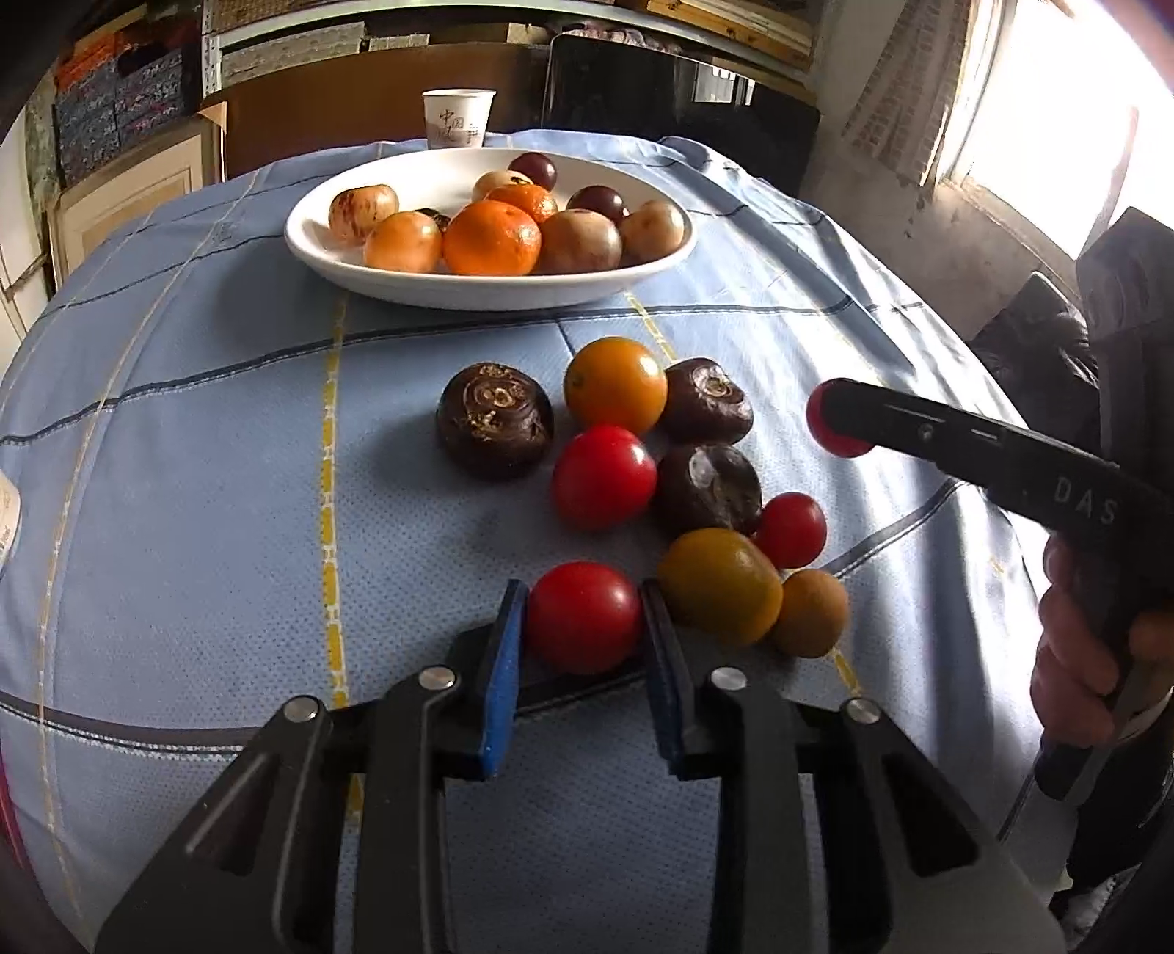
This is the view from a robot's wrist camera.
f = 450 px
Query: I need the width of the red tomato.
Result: About 0.028m across.
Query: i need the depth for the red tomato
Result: It's 0.104m away.
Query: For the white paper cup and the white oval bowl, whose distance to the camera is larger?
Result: That would be the white paper cup.
